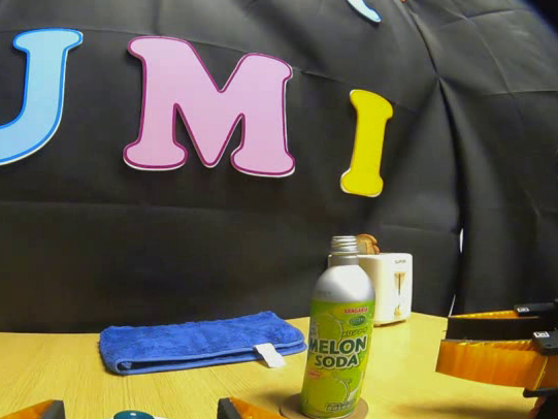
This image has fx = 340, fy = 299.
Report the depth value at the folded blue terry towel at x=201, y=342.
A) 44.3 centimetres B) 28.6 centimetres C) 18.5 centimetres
A)
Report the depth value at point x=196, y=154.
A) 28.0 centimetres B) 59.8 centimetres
B)
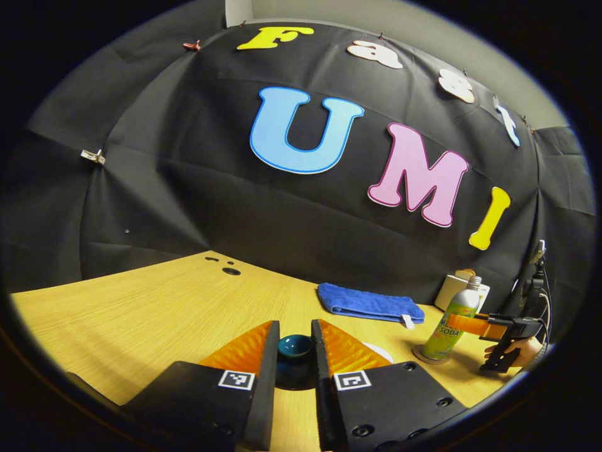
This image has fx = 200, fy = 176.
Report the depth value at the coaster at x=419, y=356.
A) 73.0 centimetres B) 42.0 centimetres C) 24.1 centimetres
C)
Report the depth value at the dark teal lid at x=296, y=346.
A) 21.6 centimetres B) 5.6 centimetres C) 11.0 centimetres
C)
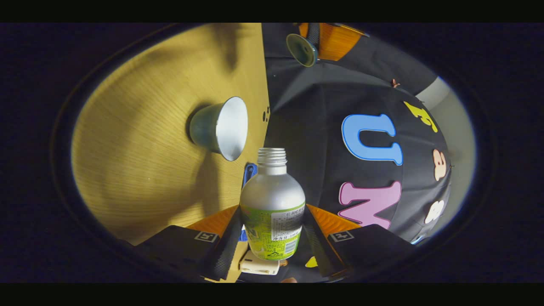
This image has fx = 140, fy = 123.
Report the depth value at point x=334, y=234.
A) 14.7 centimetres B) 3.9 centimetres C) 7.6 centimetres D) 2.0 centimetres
C)
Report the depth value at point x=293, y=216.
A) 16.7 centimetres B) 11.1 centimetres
B)
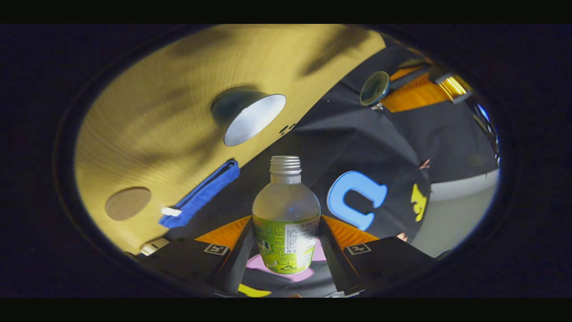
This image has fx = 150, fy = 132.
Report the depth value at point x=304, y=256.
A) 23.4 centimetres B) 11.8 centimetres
B)
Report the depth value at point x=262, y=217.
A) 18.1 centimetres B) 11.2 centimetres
B)
